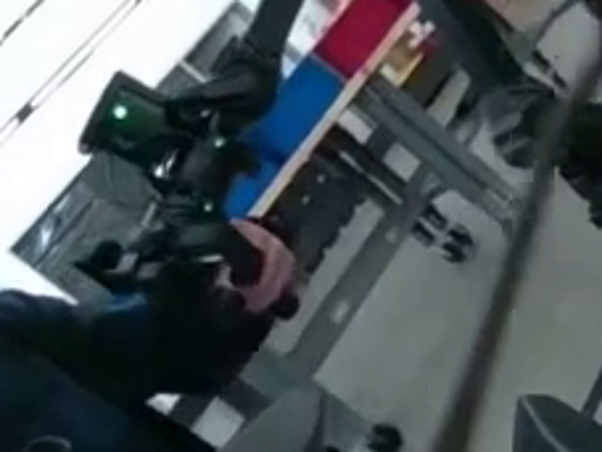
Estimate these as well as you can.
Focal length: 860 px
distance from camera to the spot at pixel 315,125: 3260 mm.
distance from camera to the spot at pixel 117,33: 4263 mm.
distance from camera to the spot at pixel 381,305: 3814 mm.
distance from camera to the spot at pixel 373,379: 3539 mm.
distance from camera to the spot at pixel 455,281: 3734 mm.
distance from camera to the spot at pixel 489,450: 2537 mm.
